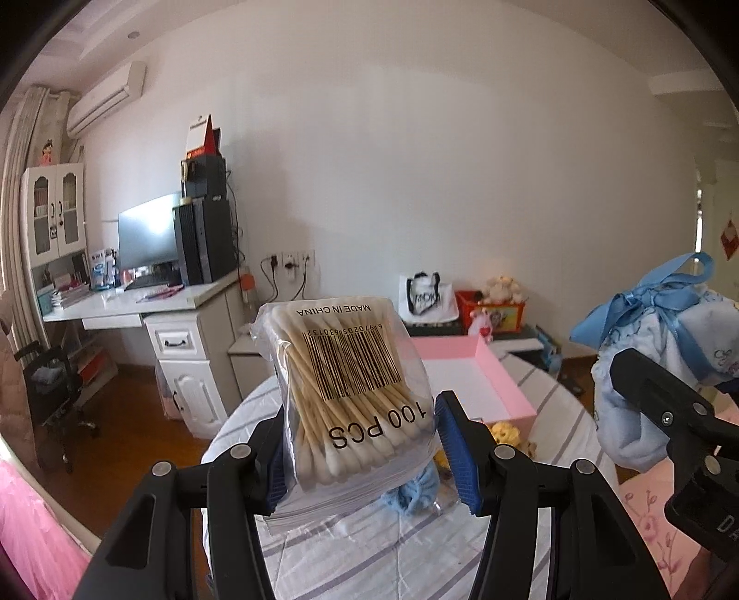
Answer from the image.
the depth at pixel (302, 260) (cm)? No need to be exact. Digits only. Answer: 141
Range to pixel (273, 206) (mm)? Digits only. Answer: 1295
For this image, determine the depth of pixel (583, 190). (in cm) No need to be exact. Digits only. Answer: 124
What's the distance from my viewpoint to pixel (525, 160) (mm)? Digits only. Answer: 1201
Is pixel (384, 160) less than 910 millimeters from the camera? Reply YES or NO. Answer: NO
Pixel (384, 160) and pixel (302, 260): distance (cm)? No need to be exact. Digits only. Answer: 64
